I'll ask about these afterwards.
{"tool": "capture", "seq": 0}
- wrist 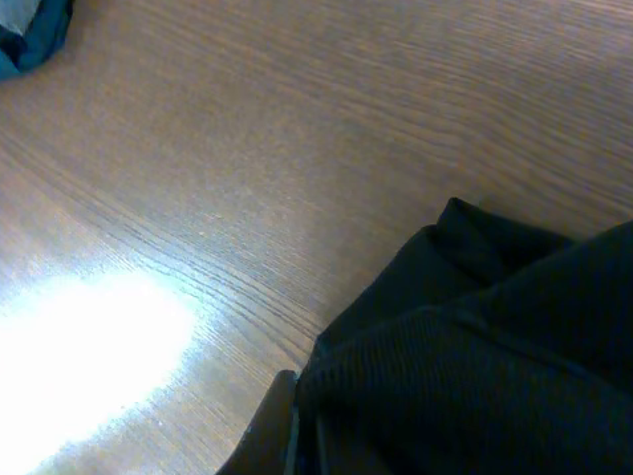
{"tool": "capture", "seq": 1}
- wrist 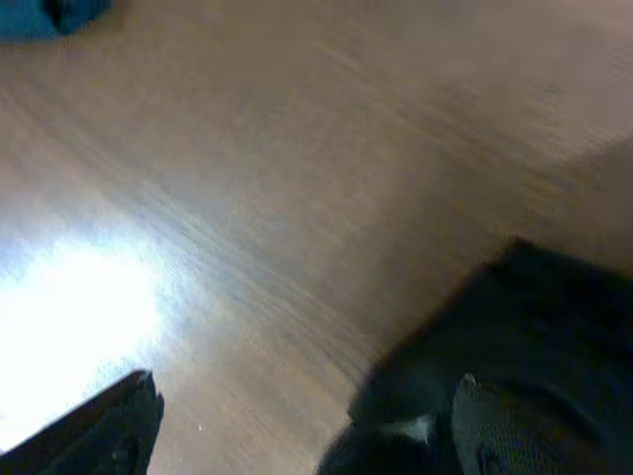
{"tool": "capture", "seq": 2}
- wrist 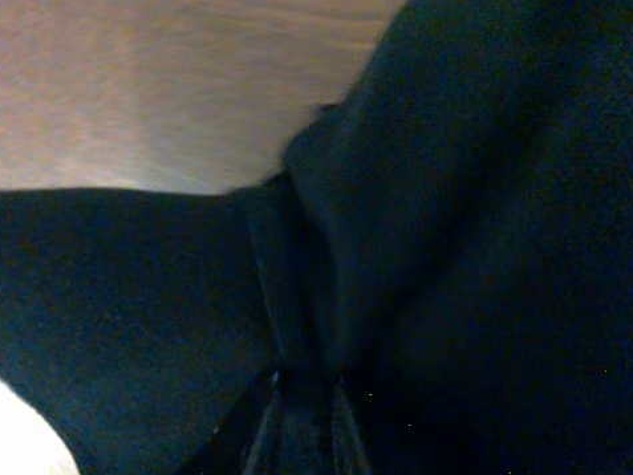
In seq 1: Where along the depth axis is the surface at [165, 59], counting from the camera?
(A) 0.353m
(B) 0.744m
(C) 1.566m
(A) 0.353m

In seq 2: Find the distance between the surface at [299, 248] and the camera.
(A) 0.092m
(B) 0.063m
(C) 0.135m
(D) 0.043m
(C) 0.135m

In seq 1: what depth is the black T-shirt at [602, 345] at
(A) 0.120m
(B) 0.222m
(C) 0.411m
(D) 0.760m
(B) 0.222m

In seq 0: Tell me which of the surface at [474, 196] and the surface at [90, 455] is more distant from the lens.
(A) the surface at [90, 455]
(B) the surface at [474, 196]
(A) the surface at [90, 455]

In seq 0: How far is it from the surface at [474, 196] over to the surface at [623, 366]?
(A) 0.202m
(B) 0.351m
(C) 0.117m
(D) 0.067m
(C) 0.117m

